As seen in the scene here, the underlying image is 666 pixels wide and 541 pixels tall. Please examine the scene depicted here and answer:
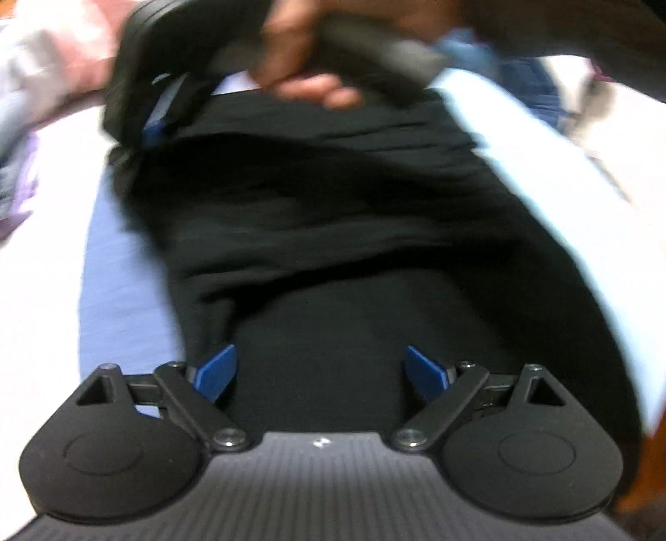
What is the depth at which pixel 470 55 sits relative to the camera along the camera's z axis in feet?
1.616

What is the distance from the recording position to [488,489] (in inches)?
1.59

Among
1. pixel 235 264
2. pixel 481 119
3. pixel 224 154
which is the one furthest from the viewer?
pixel 481 119

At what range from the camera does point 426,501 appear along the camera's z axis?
0.042 m

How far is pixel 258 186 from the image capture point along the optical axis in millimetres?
227

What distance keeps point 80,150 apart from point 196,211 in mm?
292

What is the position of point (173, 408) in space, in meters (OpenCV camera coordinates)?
(-0.042, 0.038, 0.074)

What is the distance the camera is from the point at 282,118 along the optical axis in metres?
0.302

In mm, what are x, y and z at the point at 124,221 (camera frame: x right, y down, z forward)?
(-171, -46, 223)

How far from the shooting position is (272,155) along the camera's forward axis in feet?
0.810

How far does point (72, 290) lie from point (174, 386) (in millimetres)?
191

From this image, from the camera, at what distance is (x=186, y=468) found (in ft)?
0.155

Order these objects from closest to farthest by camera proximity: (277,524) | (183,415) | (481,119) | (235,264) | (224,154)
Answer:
(277,524), (183,415), (235,264), (224,154), (481,119)

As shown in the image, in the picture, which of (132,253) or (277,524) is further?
(132,253)

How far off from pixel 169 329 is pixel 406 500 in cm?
17.7

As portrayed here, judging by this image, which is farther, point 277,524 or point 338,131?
point 338,131

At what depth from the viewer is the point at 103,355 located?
162 mm

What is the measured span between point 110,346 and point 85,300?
0.166ft

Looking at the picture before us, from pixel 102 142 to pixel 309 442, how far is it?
1.454 feet

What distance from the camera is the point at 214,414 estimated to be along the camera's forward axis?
69mm

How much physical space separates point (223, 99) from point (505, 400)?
0.413 m

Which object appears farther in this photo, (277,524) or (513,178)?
(513,178)

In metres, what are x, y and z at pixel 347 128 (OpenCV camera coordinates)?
(0.022, -0.142, 0.278)
